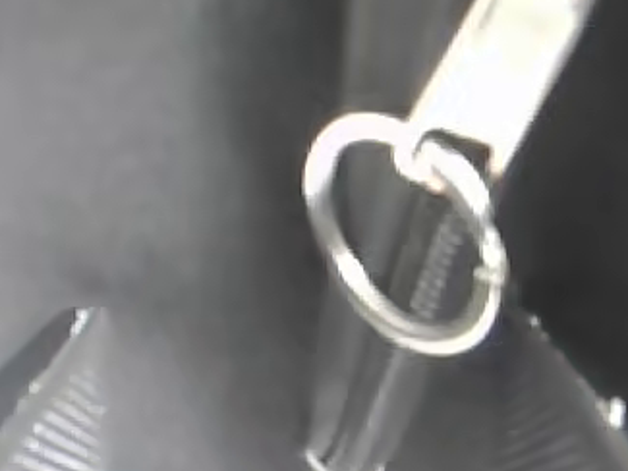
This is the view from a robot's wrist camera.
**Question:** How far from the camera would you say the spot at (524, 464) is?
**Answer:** 110 mm

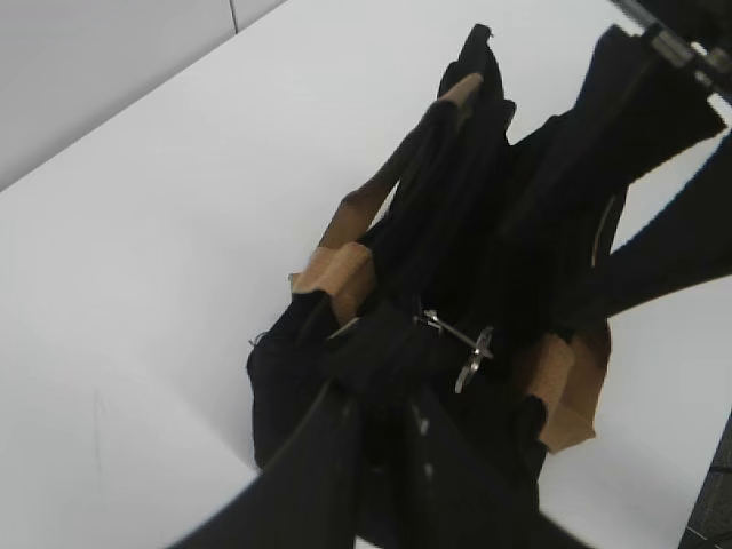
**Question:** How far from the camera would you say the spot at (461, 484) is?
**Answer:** 76 mm

